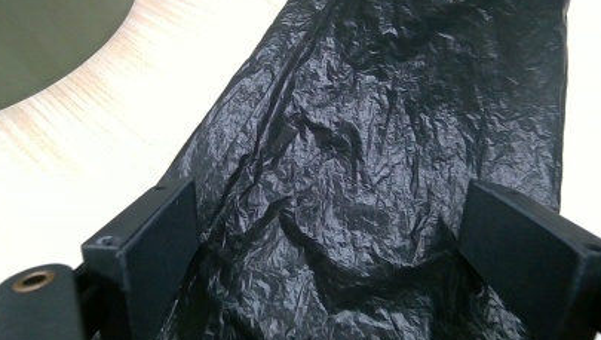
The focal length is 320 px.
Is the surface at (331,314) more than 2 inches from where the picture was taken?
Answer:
yes
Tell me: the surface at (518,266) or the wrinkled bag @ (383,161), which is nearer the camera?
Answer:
the surface at (518,266)
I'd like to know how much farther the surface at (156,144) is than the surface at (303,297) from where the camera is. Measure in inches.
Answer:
about 1.0 inches
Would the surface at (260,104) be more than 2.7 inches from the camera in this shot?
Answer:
yes
